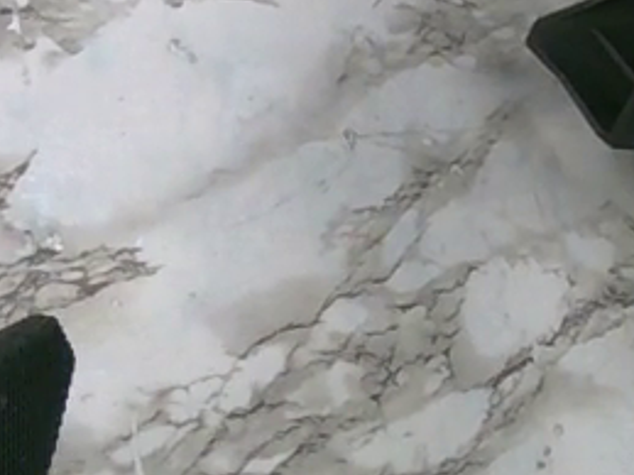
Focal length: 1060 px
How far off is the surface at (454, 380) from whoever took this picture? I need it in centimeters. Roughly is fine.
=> about 45 centimeters
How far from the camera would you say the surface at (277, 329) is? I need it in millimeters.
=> about 410 millimeters
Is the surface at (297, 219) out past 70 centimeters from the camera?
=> no
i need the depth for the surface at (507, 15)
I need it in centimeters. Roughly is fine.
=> about 50 centimeters
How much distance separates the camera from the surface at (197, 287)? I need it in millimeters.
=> about 394 millimeters
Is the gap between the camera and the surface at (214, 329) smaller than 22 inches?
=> yes
